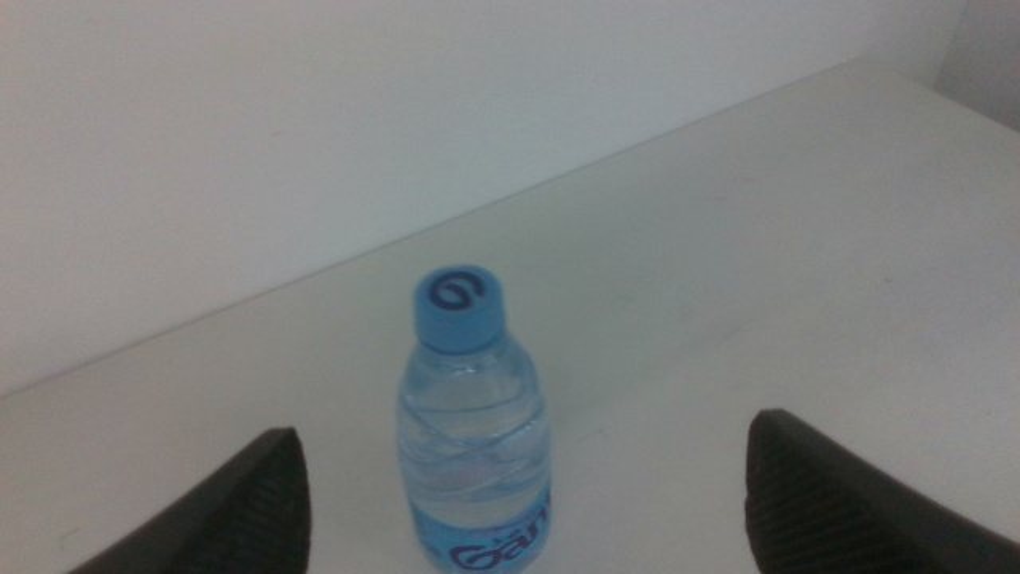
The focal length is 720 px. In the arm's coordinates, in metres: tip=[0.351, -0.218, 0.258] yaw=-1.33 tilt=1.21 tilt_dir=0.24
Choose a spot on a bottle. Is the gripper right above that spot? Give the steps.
Bottle: at (472, 423)
Where the gripper would land: below the picture
Gap right in the picture ≈ -0.018 m
Gap up in the picture ≈ 0.096 m
Picture right, in the arm's axes = (cos(yaw), sin(yaw)) = (cos(-1.33), sin(-1.33)) = (0.238, -0.971)
Picture up, in the arm's axes = (-sin(yaw), cos(yaw)) = (0.971, 0.238)
Move = gap right · picture right + gap up · picture up = -0.018 · (0.238, -0.971) + 0.096 · (0.971, 0.238) = (0.089, 0.040) m
New position = tip + move = (0.351, -0.218) + (0.089, 0.040) = (0.440, -0.178) m
Distance to move = √(0.089² + 0.040²) = 0.098 m
Lined up (within 0.02 m)? 0.098 ≥ 0.02, so no
